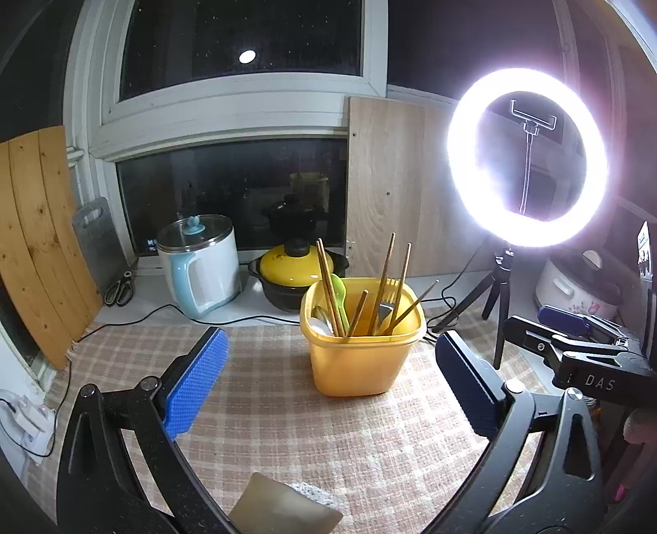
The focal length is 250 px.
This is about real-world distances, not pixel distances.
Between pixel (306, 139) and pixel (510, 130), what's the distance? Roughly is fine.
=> 43 centimeters.
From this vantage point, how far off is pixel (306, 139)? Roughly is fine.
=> 54 centimeters.
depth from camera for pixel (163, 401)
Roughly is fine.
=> 6 centimeters.
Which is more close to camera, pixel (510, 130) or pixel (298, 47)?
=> Pixel (510, 130).
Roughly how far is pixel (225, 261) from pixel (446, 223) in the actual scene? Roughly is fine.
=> 51 centimeters.
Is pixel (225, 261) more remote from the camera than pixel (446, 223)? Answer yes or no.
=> No.
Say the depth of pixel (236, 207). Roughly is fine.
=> 59 centimeters.
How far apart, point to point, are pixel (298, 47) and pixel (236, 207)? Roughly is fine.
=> 42 centimeters.
